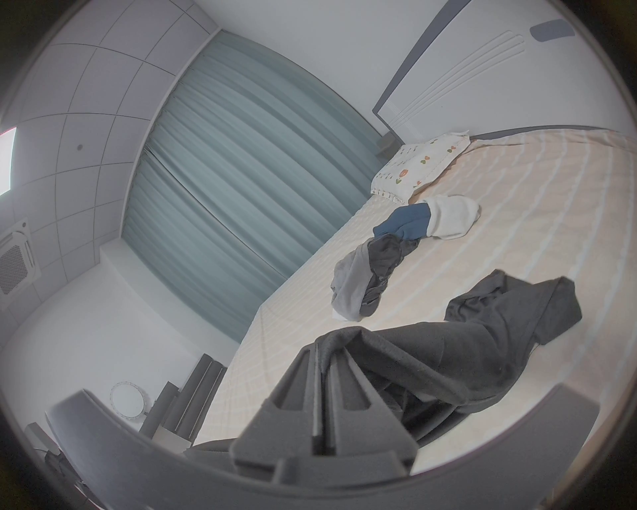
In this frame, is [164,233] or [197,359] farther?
[197,359]

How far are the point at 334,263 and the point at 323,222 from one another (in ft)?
2.74

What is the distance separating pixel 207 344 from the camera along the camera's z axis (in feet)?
6.96

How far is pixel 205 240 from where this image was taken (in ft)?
5.89

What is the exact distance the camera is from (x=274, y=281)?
1.95 m

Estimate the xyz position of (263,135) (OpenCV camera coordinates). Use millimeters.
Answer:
(-507, -1105, 1349)

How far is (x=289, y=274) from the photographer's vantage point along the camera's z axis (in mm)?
1894

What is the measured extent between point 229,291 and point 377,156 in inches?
90.35

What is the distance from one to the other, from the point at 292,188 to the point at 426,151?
1188mm

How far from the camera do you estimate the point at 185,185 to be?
5.056ft

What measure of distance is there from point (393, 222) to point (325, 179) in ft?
3.89

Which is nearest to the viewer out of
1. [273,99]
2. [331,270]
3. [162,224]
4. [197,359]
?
[331,270]

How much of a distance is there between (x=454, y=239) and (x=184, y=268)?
2717 mm

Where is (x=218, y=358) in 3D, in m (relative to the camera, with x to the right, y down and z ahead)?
(-1.490, 1.534, 2.100)

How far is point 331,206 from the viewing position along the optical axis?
1583mm

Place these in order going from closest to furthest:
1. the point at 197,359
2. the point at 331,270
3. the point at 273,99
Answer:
1. the point at 331,270
2. the point at 273,99
3. the point at 197,359

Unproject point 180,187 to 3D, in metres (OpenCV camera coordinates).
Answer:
(-1.572, -0.773, 1.551)

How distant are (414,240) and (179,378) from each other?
10.203 feet

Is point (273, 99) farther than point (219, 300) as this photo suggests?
No

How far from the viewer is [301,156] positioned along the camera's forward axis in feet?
4.66

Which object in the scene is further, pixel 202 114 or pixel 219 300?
pixel 219 300

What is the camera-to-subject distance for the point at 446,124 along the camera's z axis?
1.799 feet

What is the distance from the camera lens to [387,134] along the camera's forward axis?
1.15 m
